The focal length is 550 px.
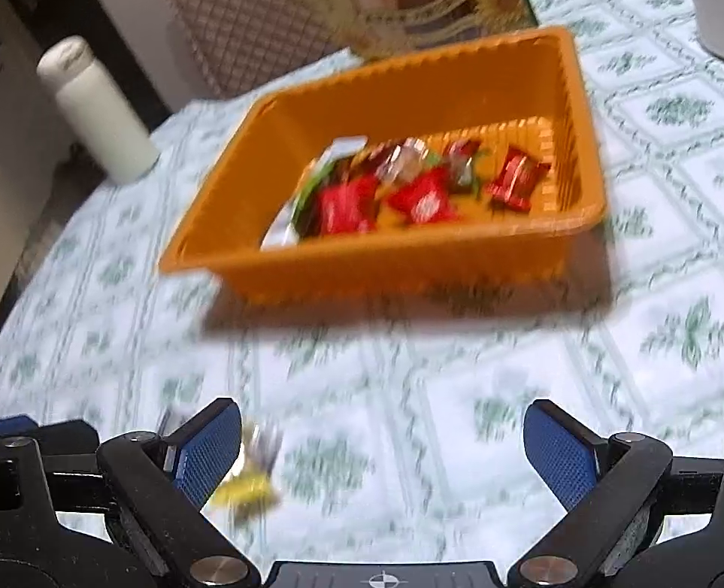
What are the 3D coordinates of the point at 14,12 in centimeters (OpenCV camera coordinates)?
(-200.2, -157.3, 246.3)

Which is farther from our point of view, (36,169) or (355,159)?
(36,169)

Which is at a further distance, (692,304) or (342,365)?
(342,365)

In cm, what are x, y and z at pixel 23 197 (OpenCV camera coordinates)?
(-170.1, -46.7, 242.9)

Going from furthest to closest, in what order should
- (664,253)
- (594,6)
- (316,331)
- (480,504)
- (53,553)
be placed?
1. (594,6)
2. (316,331)
3. (664,253)
4. (480,504)
5. (53,553)

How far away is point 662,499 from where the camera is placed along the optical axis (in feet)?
0.262

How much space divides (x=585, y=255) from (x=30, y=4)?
3.342m

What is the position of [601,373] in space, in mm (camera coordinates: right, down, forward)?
(120, 41, 264)

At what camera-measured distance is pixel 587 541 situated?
2.46 inches

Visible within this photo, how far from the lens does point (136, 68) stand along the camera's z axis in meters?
2.811

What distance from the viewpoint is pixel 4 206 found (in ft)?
7.448

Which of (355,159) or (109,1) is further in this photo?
(109,1)

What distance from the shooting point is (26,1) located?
7.998ft

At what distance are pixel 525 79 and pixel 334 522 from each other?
0.335 m

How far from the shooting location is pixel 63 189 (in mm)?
2644

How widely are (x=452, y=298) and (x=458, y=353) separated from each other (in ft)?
0.130

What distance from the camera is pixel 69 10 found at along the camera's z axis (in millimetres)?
2530

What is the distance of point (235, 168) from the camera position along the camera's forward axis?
1.391ft

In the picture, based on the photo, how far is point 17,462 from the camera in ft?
0.247

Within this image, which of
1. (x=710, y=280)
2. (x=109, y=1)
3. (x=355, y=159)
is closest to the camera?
(x=710, y=280)

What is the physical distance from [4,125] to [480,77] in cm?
283.1

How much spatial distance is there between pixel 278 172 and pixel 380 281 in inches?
6.71

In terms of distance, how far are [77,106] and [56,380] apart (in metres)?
0.312
